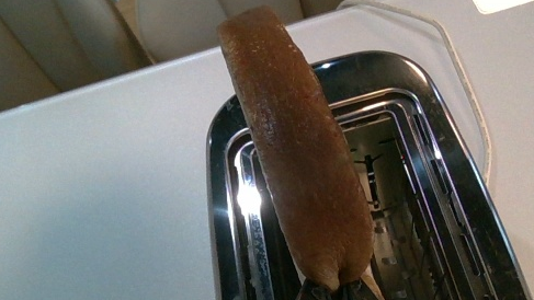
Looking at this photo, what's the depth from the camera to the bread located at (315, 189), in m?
0.097 metres
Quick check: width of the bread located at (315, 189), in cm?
2.1 centimetres
